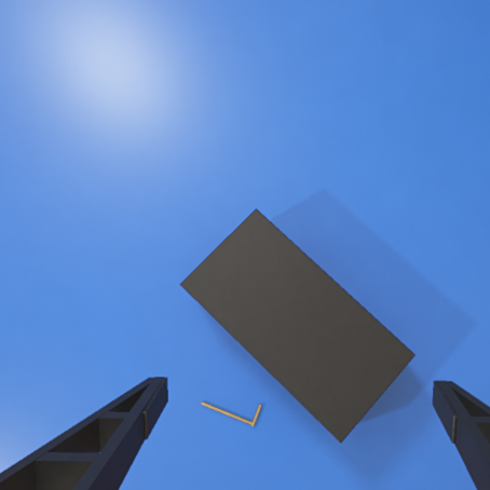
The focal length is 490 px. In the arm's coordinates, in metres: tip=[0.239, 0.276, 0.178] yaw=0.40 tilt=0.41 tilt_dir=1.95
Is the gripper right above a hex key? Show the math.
Hex key: at (234, 416)
Going straight down, the gripper lands at: (297, 371)
Error right in the picture ~ -0.046 m
Error up in the picture ~ -0.034 m
Picture right, in the arm's axes = (cos(yaw), sin(yaw)) = (cos(0.40), sin(0.40)) = (0.921, 0.389)
Picture up, in the arm's axes = (-sin(yaw), cos(yaw)) = (-0.389, 0.921)
Move = error right * picture right + error up * picture up = -0.046 * (0.921, 0.389) + (-0.034) * (-0.389, 0.921) = (-0.029, -0.049) m
New position = tip + move = (0.239, 0.276) + (-0.029, -0.049) = (0.210, 0.227) m
Length of the move = sqrt((-0.029)**2 + (-0.049)**2) = 0.057 m
Lined up (within 0.02 m)? 0.057 >= 0.02, so no
